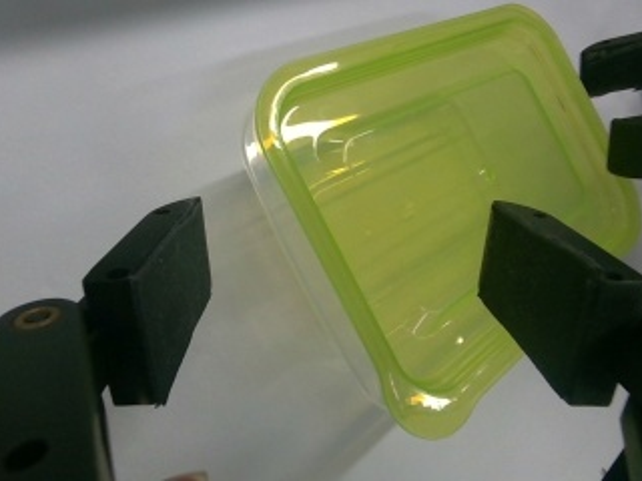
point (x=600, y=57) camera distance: 19.8 centimeters
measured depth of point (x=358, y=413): 16.0 centimeters
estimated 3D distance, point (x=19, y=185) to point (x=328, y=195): 10.4 centimeters
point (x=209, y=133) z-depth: 15.9 centimeters
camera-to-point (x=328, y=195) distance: 17.5 centimeters
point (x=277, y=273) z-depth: 15.9 centimeters
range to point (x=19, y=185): 12.8 centimeters
